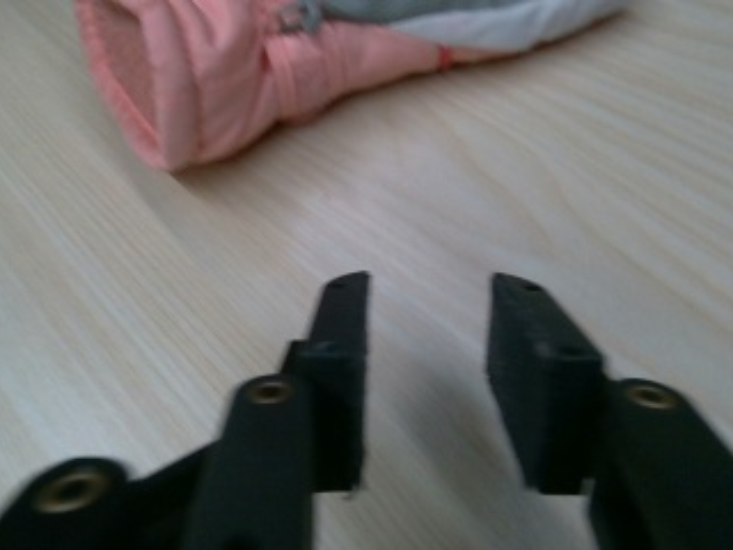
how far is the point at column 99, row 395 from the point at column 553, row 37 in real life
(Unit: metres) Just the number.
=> 0.183
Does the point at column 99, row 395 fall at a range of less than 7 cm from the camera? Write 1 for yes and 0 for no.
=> 0
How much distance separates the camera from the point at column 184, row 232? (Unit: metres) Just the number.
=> 0.155
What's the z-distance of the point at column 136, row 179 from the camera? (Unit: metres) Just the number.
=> 0.167
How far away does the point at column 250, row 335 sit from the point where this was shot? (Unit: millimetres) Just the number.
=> 138
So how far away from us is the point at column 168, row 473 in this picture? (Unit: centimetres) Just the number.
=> 6.6
